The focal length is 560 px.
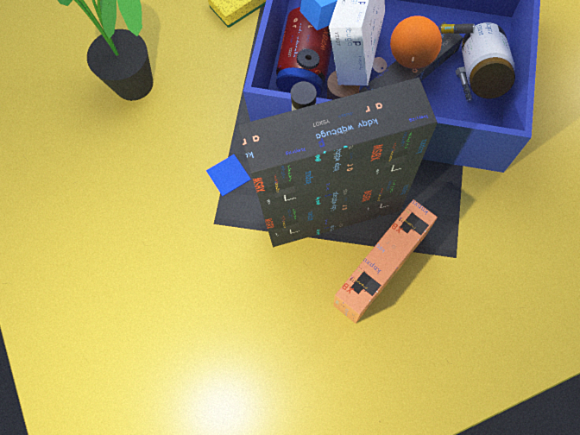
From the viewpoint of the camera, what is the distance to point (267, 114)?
836 mm

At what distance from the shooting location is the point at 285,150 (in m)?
0.576

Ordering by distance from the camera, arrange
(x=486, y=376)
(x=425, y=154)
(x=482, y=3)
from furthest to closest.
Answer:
(x=482, y=3) > (x=425, y=154) > (x=486, y=376)

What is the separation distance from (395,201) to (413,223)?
2.18 inches

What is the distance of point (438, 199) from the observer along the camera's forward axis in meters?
0.848

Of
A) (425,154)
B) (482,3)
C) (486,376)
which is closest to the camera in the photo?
(486,376)

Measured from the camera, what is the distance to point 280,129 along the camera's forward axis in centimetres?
58.4

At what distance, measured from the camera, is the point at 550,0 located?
955mm

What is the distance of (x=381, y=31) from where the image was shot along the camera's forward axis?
946 millimetres

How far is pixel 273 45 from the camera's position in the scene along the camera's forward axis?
897 mm

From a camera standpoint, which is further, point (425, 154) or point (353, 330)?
point (425, 154)

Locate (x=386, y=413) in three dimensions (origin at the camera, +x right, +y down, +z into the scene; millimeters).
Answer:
(130, 266, 755)

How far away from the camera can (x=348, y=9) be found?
29.62 inches

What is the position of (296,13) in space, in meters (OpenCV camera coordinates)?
(0.010, -0.317, 0.873)

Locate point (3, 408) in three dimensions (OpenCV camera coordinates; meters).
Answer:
(-0.845, 0.564, 1.708)

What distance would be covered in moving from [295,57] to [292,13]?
0.087m

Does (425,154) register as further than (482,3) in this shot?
No

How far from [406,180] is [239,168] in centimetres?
27.8

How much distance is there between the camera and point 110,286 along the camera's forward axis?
2.728 ft

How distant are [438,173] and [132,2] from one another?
49.3 centimetres

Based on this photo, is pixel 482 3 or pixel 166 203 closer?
pixel 166 203

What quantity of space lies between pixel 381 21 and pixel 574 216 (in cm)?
42.3

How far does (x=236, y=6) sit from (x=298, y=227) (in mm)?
410
